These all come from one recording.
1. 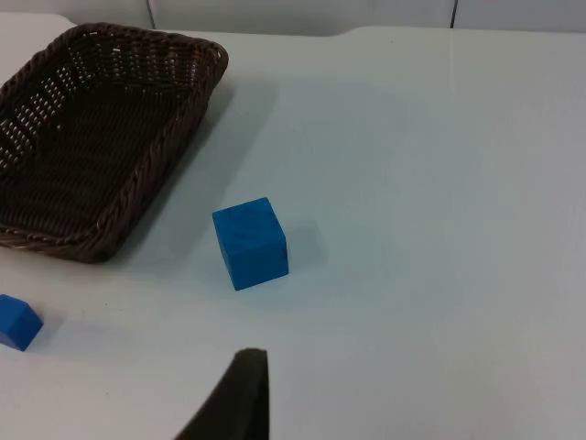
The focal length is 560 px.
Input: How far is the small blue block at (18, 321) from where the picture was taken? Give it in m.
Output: 0.430 m.
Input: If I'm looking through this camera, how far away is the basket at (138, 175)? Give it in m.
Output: 0.483 m.
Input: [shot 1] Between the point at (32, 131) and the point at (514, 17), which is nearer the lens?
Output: The point at (32, 131).
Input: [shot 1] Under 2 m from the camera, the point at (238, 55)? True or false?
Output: True.
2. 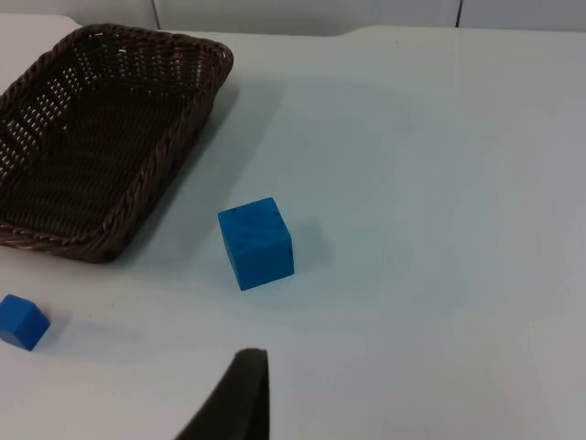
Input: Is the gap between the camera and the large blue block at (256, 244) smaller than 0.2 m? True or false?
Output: False.
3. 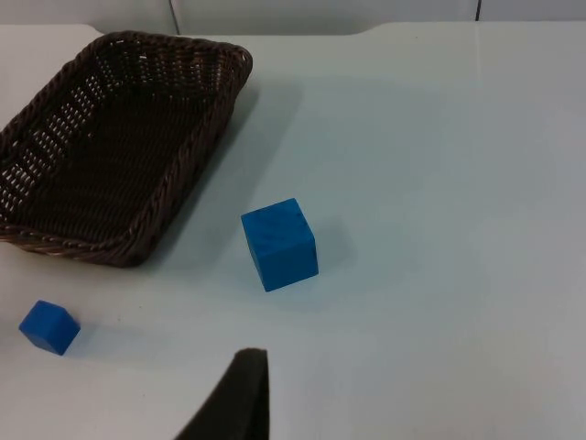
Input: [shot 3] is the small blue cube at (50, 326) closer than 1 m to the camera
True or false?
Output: True.
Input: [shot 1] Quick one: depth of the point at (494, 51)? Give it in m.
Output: 0.684 m.
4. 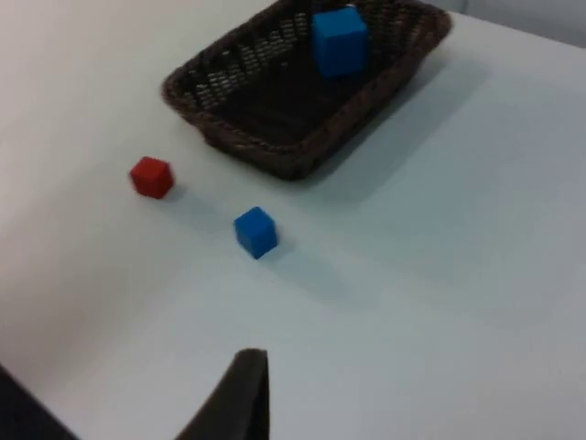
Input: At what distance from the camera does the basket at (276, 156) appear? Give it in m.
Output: 0.500 m.
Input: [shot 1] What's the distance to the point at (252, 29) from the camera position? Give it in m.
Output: 0.766 m.
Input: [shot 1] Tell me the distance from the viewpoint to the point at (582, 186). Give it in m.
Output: 0.535 m.
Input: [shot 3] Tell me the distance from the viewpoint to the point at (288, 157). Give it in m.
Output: 0.582 m.
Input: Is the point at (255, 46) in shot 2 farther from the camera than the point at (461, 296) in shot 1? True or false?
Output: True.
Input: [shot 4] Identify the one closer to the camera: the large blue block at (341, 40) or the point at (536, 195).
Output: The point at (536, 195).
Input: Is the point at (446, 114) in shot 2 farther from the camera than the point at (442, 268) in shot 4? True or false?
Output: True.
